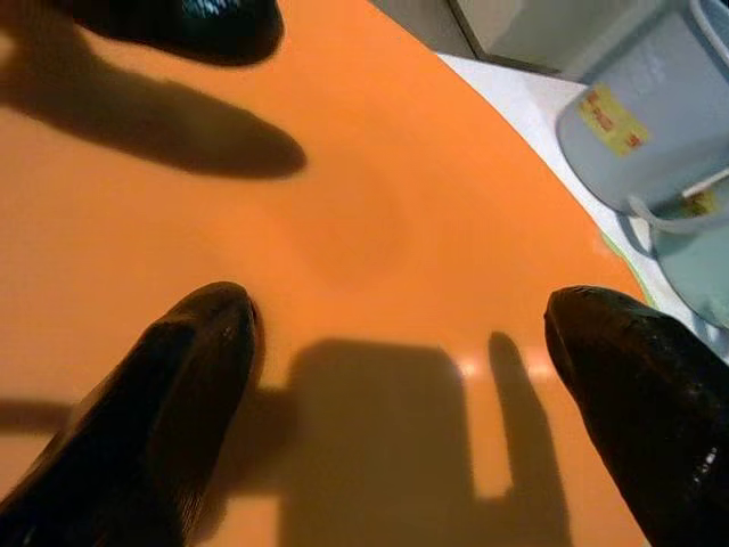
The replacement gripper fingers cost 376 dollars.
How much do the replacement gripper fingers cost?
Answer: The replacement gripper fingers cost 376 dollars.
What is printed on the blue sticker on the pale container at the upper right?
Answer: The sticker on that container is yellow with reddish marks, not blue.
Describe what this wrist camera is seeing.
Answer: Dark, glossy gripper fingers reach in over a smooth orange surface with a curved edge, casting shadows across it. Past the edge, at the upper right, pale translucent containers rest on a white surface.
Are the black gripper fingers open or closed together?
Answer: Open, spread apart
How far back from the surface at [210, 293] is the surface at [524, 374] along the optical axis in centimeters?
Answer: 3.9 cm
